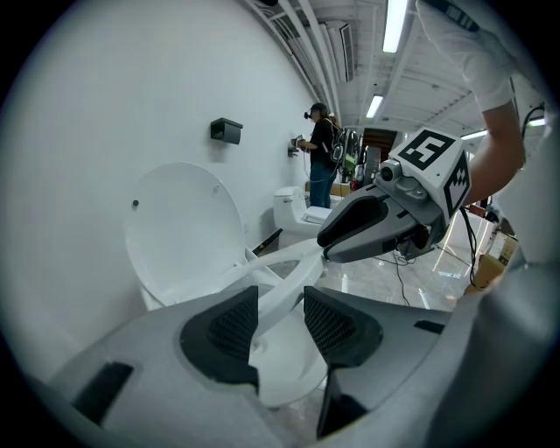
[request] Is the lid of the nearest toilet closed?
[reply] No, it's raised.
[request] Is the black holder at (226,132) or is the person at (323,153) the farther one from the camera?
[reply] the person
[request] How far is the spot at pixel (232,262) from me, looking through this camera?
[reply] 48.0 cm
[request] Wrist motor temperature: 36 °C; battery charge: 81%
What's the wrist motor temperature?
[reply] 36 °C
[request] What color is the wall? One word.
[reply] White
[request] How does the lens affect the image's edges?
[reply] The wide-angle lens distorts the view and leaves dark, rounded corners.
